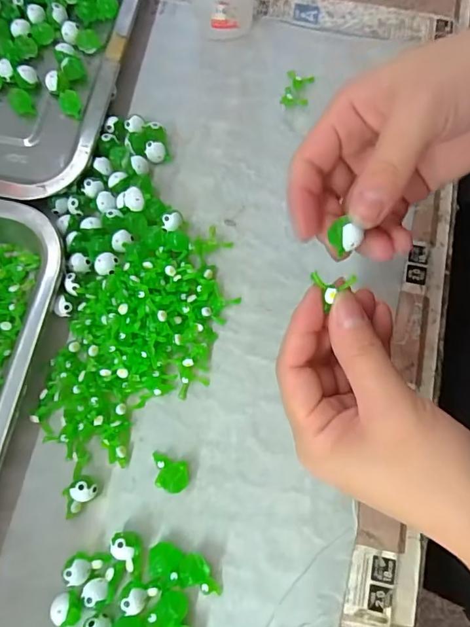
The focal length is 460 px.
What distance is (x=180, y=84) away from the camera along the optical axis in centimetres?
34.2

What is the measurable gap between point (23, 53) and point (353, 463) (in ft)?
1.196

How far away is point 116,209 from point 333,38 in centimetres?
21.6

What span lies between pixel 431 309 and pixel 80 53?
0.319 m

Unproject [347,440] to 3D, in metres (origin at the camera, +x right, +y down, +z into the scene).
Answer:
(0.045, 0.050, 0.182)

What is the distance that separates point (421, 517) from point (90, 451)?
18.5 centimetres

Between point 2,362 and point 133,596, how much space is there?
15.6 cm

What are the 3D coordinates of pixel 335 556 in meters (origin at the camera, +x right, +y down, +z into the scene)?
(0.056, 0.135, 0.254)

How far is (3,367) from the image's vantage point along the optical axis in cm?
28.5

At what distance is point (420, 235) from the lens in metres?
0.307

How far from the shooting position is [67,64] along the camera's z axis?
332 mm

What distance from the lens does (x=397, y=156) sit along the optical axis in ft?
0.613

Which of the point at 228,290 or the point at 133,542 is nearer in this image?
the point at 133,542

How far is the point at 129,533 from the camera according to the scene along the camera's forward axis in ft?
0.822

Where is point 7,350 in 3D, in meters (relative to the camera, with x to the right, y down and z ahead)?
(-0.141, 0.023, 0.283)

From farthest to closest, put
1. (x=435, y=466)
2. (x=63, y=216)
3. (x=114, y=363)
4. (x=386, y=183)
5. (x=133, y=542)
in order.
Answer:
1. (x=63, y=216)
2. (x=114, y=363)
3. (x=133, y=542)
4. (x=386, y=183)
5. (x=435, y=466)

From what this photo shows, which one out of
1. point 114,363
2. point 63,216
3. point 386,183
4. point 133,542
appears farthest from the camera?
point 63,216

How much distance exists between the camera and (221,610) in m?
0.248

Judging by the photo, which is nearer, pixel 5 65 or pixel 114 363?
pixel 114 363

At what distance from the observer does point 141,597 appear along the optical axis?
239 millimetres

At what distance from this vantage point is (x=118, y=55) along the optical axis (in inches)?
12.88

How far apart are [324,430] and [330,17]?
33.0 cm
